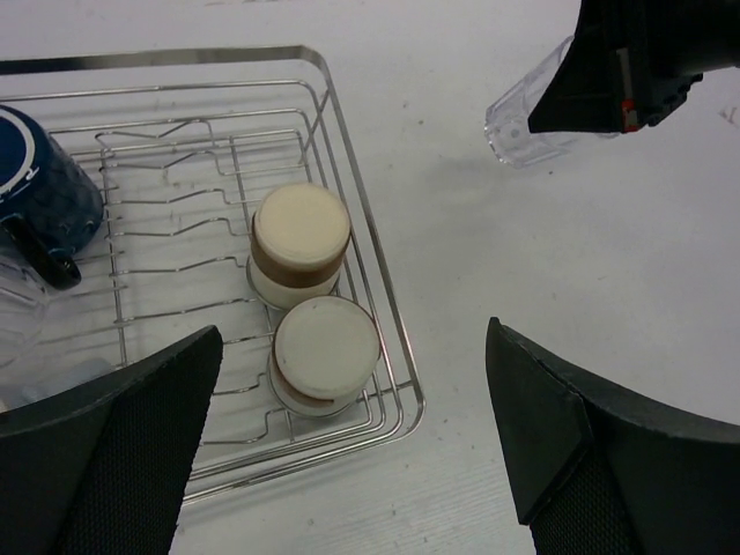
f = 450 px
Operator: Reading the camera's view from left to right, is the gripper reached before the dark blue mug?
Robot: no
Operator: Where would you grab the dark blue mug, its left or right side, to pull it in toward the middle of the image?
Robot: right
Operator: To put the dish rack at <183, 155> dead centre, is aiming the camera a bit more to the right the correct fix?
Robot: no
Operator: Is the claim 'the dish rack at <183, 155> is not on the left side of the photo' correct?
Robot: no
